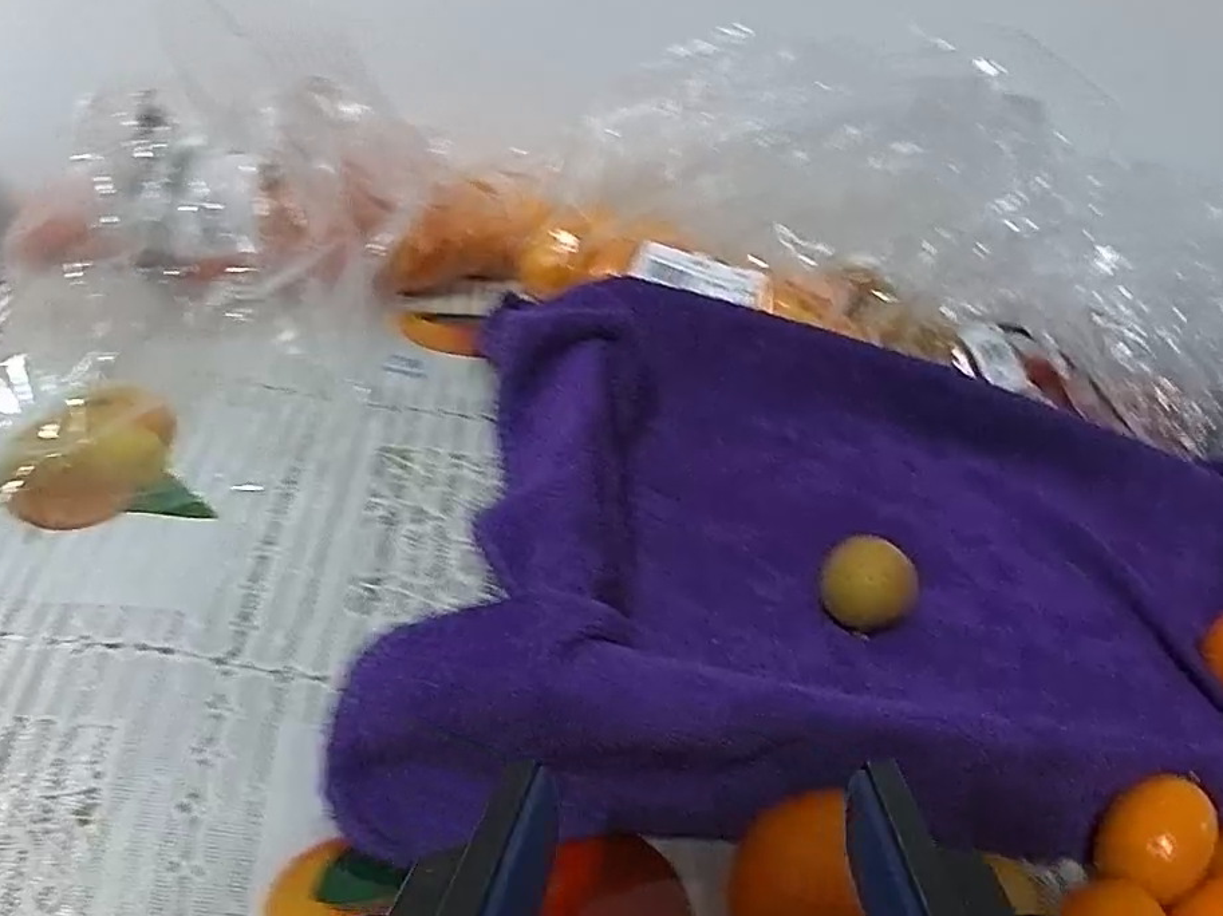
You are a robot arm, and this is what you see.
To make the tangerine located at (1158, 836) bump the yellowish fruit located at (867, 581) by a sideways shove, should the shove go rightward or leftward, as the camera sees it? Answer: Leftward.
If the photo is cropped starting at the lower edge, would the yellowish fruit located at (867, 581) be removed before the tangerine located at (1158, 836)? Answer: No.
In a horizontally mirrored copy of this shot, the tangerine located at (1158, 836) sits on which side of the yellowish fruit located at (867, 581), left or right? Answer: Left.
